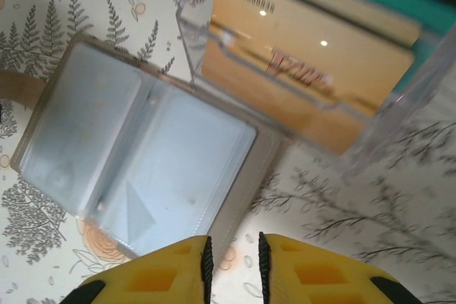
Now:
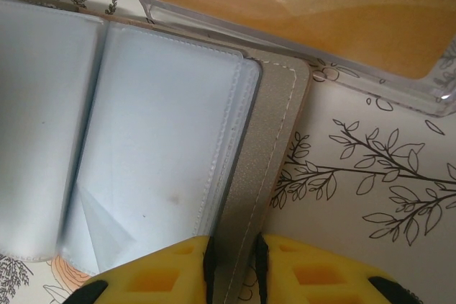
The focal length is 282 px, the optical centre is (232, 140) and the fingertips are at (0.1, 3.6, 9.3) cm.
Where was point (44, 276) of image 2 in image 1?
[76, 242]
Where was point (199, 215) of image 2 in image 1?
[204, 212]
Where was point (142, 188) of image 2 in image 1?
[168, 190]
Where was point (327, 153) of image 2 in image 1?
[287, 186]
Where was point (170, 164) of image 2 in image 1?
[190, 179]
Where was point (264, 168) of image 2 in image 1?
[247, 189]
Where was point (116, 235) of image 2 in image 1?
[145, 218]
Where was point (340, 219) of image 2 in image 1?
[290, 225]
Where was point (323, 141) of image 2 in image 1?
[286, 179]
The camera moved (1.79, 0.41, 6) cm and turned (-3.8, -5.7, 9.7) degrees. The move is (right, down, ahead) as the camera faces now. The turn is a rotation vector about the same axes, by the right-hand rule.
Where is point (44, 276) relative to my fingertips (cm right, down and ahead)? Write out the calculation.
Same point in image 1: (76, 242)
Lens distortion: small
Corrected for the turn = (76, 242) rotated by (3.8, 5.7, -9.7) degrees = (130, 238)
Disparity in x = 130 - 44 = 86 px
Pixels from centre = 130 - 232 = -102 px
Depth = (focal length * move right - pixels from centre * move ahead) / disparity = (282 * 1.79 - (-102) * 6) / 86 = (504.78 - (-612)) / 86 = 1116.78 / 86 = 13.0 cm
Right of the camera ≈ -8.8 cm
Down from the camera ≈ 6.4 cm
From the fingertips = (right, down, depth) - fingertips = (-8.8, 6.4, 13.0) - (0.1, 3.6, 9.3) = (-8.9, 2.8, 3.7) cm
Would closing now pinch that exact spot? no
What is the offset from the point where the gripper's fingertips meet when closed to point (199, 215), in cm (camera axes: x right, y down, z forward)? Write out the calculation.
Same point in image 1: (204, 212)
Lens distortion: small
Corrected for the turn = (204, 212) rotated by (3.8, 5.7, -9.7) degrees = (243, 194)
Disparity in x = 243 - 199 = 44 px
Pixels from centre = 243 - 232 = 11 px
Depth = (focal length * move right - pixels from centre * move ahead) / disparity = (282 * 1.79 - 11 * 6) / 44 = (504.78 - 66) / 44 = 438.78 / 44 = 10.0 cm
Right of the camera = (x - centre x) * depth / focal length = (199 - 232) * 10.0 / 282 = -1.2 cm
Down from the camera = (y - centre y) * depth / focal length = (215 - 140) * 10.0 / 282 = 2.7 cm
From the fingertips = (right, down, depth) - fingertips = (-1.2, 2.7, 10.0) - (0.1, 3.6, 9.3) = (-1.3, -0.9, 0.7) cm
Would closing now pinch that exact spot? maybe
